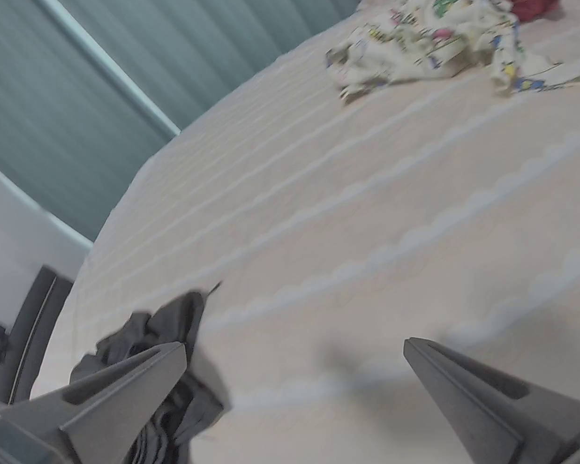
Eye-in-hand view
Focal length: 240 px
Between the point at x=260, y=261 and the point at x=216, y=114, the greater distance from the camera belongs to the point at x=216, y=114.
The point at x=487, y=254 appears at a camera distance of 132 mm.
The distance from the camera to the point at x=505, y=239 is 129 mm.
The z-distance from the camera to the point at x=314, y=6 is 1071 mm.
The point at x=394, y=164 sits 222 mm from the camera.
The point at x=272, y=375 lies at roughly 168 mm from the camera.
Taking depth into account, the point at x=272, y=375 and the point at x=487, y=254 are 173 mm apart.
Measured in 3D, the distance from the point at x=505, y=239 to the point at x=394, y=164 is 124 mm.
